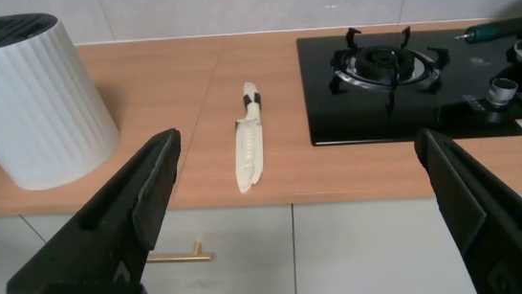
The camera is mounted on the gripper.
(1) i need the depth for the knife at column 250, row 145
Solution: Close to 43.9 cm.
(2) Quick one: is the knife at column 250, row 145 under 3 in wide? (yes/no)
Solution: Yes.
